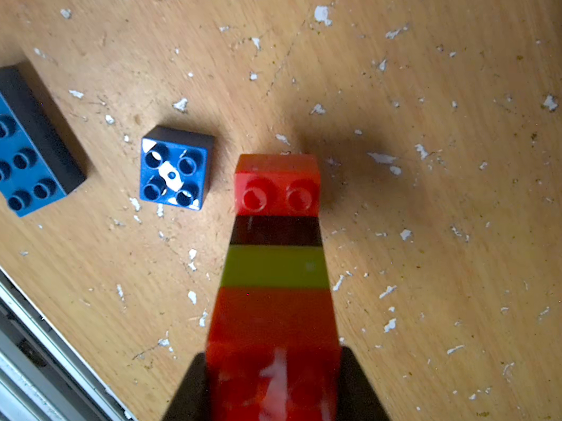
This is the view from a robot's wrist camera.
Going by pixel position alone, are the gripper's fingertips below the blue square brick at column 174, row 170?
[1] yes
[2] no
1
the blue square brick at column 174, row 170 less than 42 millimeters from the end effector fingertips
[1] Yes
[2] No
2
